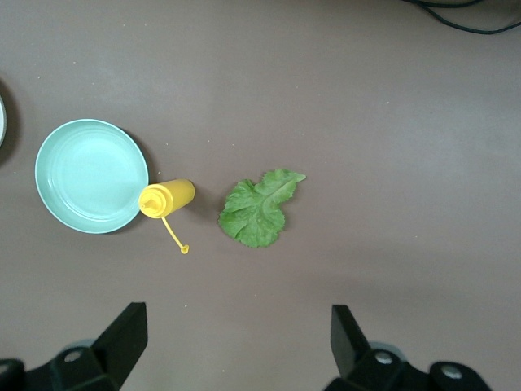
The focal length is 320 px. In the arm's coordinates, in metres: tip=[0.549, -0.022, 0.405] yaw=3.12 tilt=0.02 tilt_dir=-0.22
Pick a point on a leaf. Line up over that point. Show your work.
Leaf: at (252, 219)
Going straight down, the gripper lands at: (259, 206)
Gap right in the image: about -0.012 m
Gap up in the image: about -0.025 m
Image right, in the arm's axes = (cos(yaw), sin(yaw)) = (cos(3.12), sin(3.12)) = (-1.000, 0.022)
Image up, in the arm's axes = (-sin(yaw), cos(yaw)) = (-0.022, -1.000)
Move = gap right * image right + gap up * image up = -0.012 * (-1.000, 0.022) + (-0.025) * (-0.022, -1.000) = (0.013, 0.025) m
New position = tip + move = (0.549, -0.022) + (0.013, 0.025) = (0.562, 0.003) m
Length of the move = sqrt(0.013^2 + 0.025^2) = 0.028 m
Lined up already (within 0.02 m)? 0.028 >= 0.02, so no
